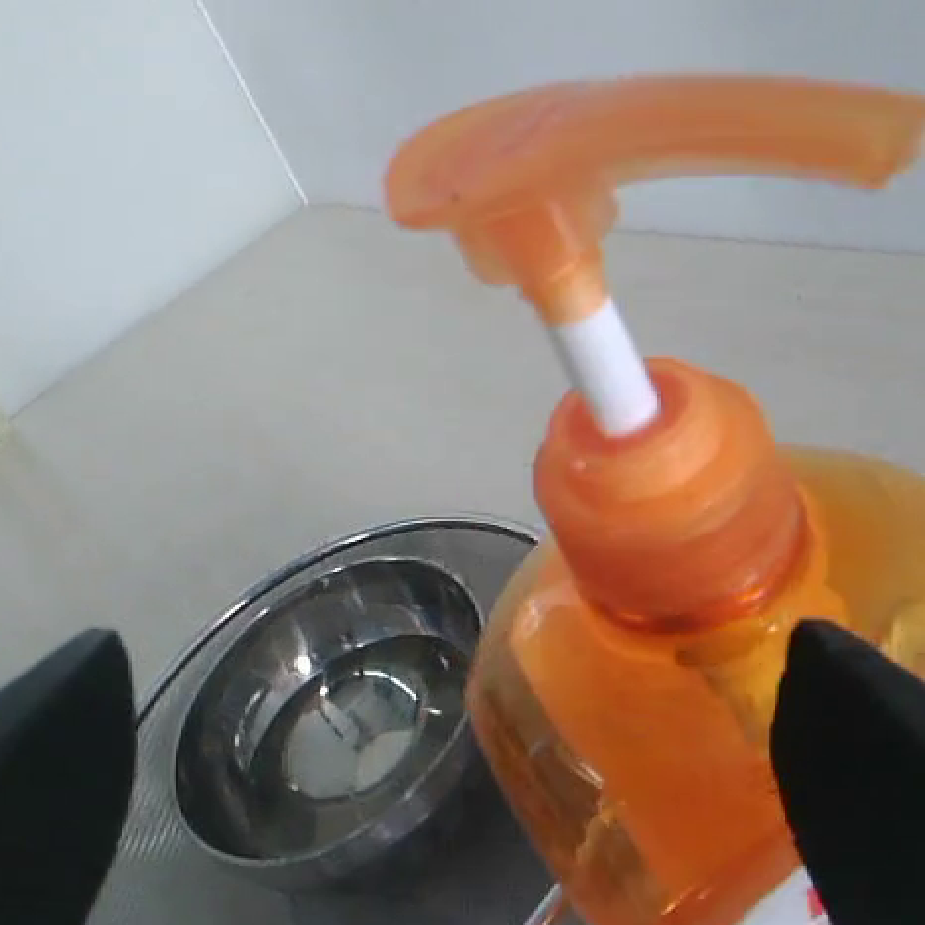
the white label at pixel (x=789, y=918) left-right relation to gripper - Right
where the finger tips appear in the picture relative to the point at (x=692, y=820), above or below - Above
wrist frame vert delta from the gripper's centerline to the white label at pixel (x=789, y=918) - Down by 44mm
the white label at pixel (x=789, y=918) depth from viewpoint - 142mm
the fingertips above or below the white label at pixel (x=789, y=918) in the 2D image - Above
